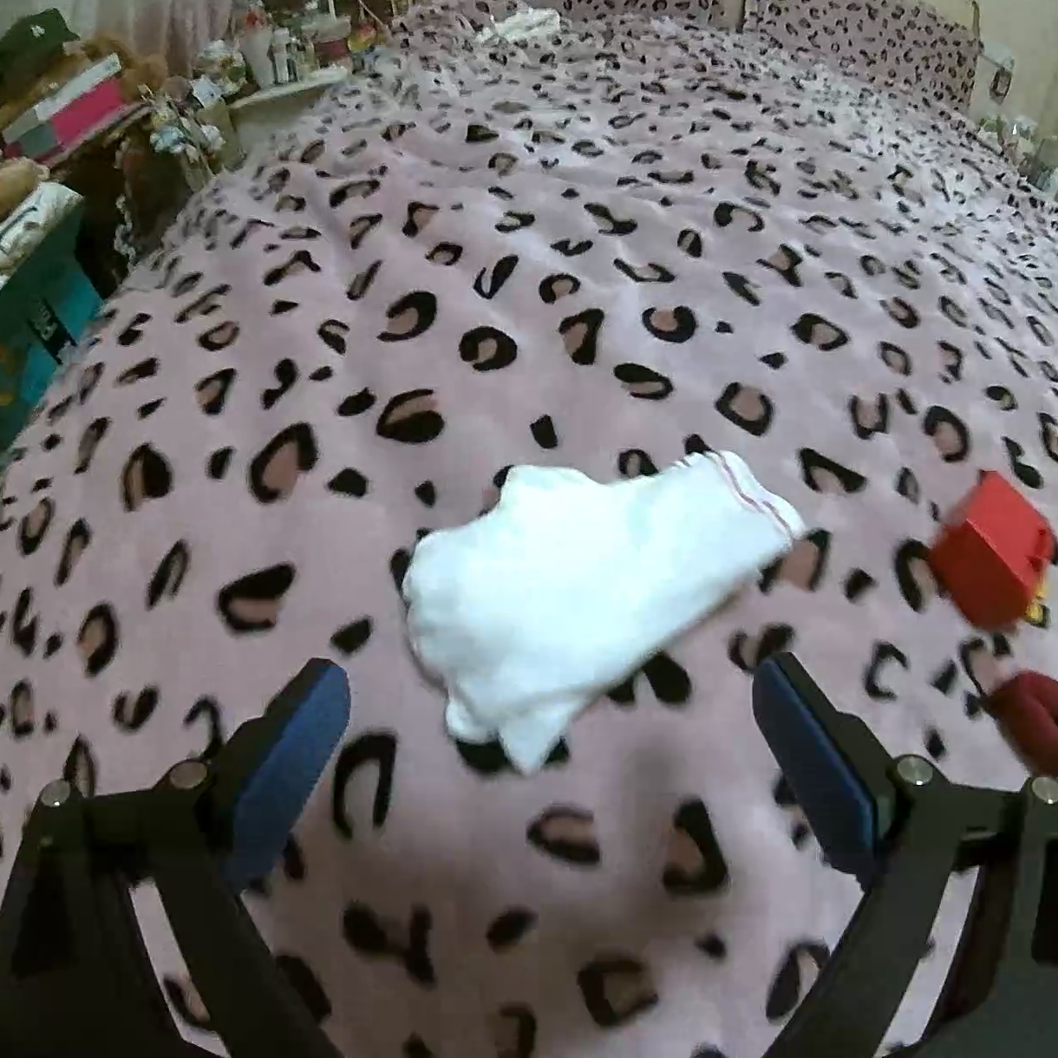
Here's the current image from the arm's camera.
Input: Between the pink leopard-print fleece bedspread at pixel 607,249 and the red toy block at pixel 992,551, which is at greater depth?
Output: The pink leopard-print fleece bedspread, I'd say.
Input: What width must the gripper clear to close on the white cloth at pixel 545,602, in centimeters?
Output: I'd estimate 7.2 cm.
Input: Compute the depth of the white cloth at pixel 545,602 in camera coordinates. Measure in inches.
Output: About 6.1 in from the camera.
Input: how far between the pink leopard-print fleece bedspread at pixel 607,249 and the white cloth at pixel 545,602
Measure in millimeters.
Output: 236 mm
